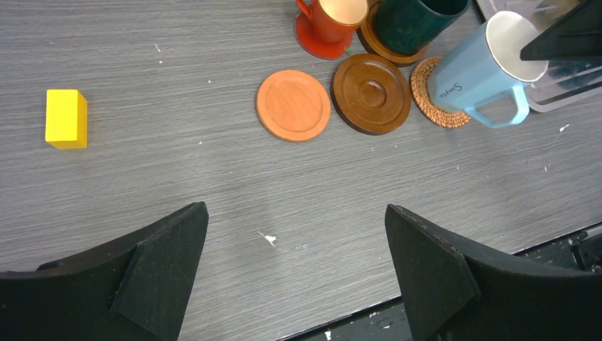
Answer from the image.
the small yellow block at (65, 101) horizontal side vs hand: Left.
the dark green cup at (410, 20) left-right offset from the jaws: 13 cm to the right.
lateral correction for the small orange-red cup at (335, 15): Right.
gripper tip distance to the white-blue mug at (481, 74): 30 cm.
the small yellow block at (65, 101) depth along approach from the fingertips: 15 cm.
